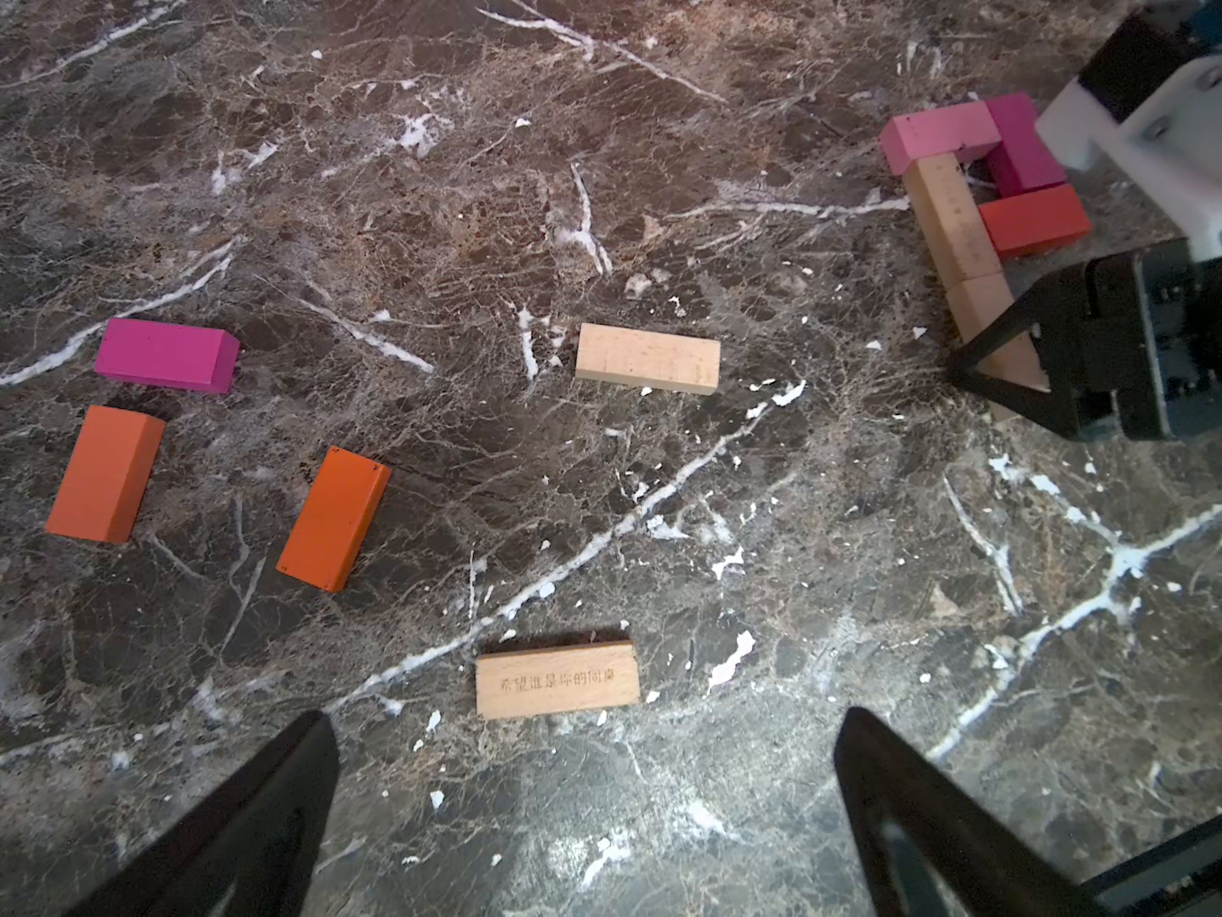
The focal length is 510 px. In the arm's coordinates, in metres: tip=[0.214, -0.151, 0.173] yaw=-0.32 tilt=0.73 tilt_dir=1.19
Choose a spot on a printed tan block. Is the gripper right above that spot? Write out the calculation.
Printed tan block: at (557, 680)
Going straight down, the gripper lands at: (564, 648)
Offset right in the image ≈ -0.003 m
Offset up in the image ≈ -0.014 m
Image right, in the arm's axes = (cos(yaw), sin(yaw)) = (cos(-0.32), sin(-0.32)) = (0.949, -0.315)
Image up, in the arm's axes = (-sin(yaw), cos(yaw)) = (0.315, 0.949)
Move = offset right × image right + offset up × image up = -0.003 × (0.949, -0.315) + (-0.014) × (0.315, 0.949) = (-0.007, -0.012) m
Target = tip + move = (0.214, -0.151) + (-0.007, -0.012) = (0.207, -0.163) m
Length of the move = √((-0.007)² + (-0.012)²) = 0.014 m
Lined up (within 0.02 m)? 0.014 < 0.02, so yes
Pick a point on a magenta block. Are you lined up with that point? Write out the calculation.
Magenta block: at (166, 354)
Going straight down, the gripper lands at: (564, 648)
Offset right in the image ≈ -0.203 m
Offset up in the image ≈ 0.134 m
Image right, in the arm's axes = (cos(yaw), sin(yaw)) = (cos(-0.32), sin(-0.32)) = (0.949, -0.315)
Image up, in the arm's axes = (-sin(yaw), cos(yaw)) = (0.315, 0.949)
Move = offset right × image right + offset up × image up = -0.203 × (0.949, -0.315) + 0.134 × (0.315, 0.949) = (-0.150, 0.191) m
Target = tip + move = (0.214, -0.151) + (-0.150, 0.191) = (0.064, 0.040) m
Length of the move = √((-0.150)² + 0.191²) = 0.243 m
Lined up (within 0.02 m)? 0.243 ≥ 0.02, so no
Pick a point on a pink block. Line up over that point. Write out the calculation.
Pink block: at (939, 136)
Going straight down, the gripper lands at: (564, 648)
Offset right in the image ≈ 0.222 m
Offset up in the image ≈ 0.267 m
Image right, in the arm's axes = (cos(yaw), sin(yaw)) = (cos(-0.32), sin(-0.32)) = (0.949, -0.315)
Image up, in the arm's axes = (-sin(yaw), cos(yaw)) = (0.315, 0.949)
Move = offset right × image right + offset up × image up = 0.222 × (0.949, -0.315) + 0.267 × (0.315, 0.949) = (0.295, 0.183) m
Target = tip + move = (0.214, -0.151) + (0.295, 0.183) = (0.509, 0.032) m
Length of the move = √(0.295² + 0.183²) = 0.347 m
Lined up before moving (within 0.02 m)? 0.347 ≥ 0.02, so no
